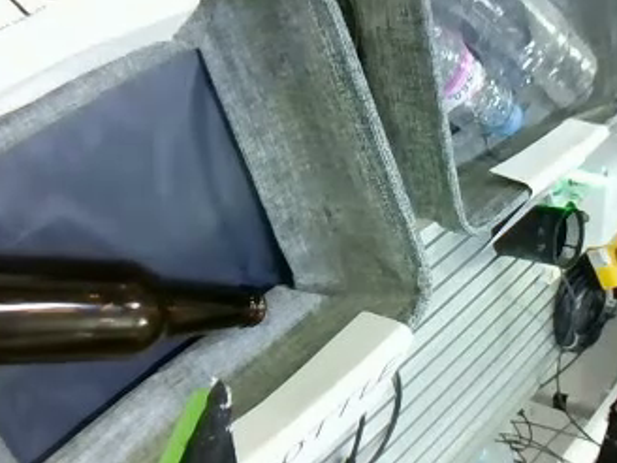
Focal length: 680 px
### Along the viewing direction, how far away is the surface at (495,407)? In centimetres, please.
97.5 cm

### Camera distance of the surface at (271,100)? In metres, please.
0.403 m

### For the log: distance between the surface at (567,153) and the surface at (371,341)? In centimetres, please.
26.5 cm

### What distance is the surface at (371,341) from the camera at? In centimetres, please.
38.5 cm

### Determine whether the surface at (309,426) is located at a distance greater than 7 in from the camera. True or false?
True

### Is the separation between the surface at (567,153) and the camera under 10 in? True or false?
False

